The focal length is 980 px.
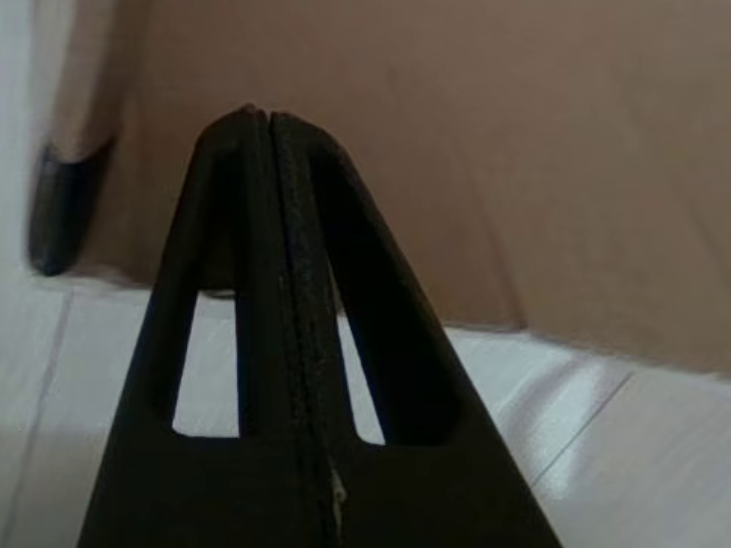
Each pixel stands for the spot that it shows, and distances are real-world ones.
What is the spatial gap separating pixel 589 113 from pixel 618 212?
0.023 m

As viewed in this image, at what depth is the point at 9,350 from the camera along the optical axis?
0.981 ft

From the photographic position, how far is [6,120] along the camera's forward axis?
23.3 cm

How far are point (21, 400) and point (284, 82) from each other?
0.196m

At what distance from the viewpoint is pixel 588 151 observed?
19.0cm

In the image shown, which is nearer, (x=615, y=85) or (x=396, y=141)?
(x=396, y=141)

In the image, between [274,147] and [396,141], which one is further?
[396,141]

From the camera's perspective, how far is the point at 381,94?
0.582 ft

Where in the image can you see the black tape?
[62,206]

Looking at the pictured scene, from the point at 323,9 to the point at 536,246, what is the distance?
5.9cm

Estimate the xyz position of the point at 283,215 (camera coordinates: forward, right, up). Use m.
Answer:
(0.109, -0.009, 0.007)

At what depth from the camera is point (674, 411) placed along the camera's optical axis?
373mm

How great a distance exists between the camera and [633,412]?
1.217 feet

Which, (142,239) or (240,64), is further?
(240,64)

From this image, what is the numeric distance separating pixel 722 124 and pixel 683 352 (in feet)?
0.197

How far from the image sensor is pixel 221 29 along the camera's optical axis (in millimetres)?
171

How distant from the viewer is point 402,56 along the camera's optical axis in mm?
185

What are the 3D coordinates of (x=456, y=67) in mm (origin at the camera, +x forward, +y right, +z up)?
(189, 17, 39)
